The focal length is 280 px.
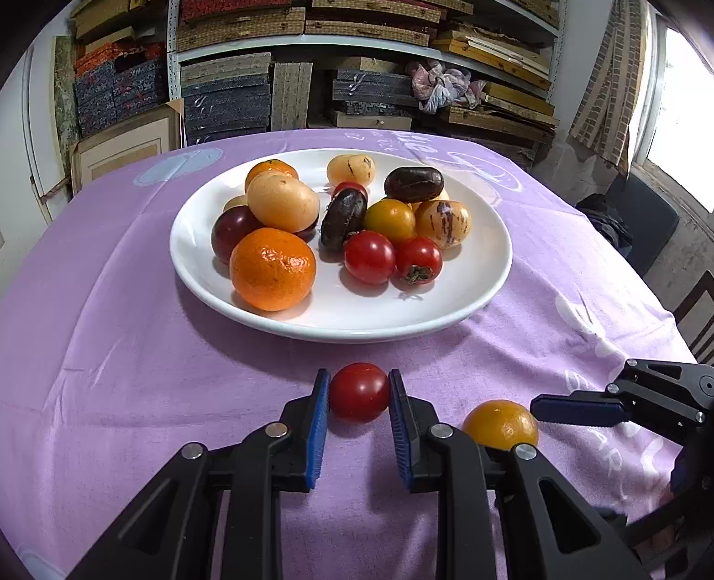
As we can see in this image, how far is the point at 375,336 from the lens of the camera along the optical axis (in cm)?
11.4

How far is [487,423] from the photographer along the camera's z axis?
9.8cm

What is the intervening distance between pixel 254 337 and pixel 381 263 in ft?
0.274

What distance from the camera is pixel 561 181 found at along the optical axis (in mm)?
1226

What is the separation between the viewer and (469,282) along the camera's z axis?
0.177 m

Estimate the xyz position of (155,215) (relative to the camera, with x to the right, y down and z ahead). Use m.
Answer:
(-0.221, -0.086, 0.245)

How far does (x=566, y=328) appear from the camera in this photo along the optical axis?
17.2 cm

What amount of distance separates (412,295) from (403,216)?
2.06 inches

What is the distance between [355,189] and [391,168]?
0.127 meters

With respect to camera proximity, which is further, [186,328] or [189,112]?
[189,112]

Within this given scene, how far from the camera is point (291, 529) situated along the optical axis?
0.269ft

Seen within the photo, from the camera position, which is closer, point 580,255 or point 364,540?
point 364,540

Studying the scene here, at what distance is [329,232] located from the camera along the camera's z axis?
0.179 meters

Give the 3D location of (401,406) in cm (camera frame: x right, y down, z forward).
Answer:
(1.6, 4.1, 9.2)

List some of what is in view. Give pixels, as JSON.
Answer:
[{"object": "tabletop", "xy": [107, 360]}, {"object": "white plate", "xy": [473, 296]}]

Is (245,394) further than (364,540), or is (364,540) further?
(245,394)

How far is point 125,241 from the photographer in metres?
0.211

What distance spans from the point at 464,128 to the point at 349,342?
54.36 inches
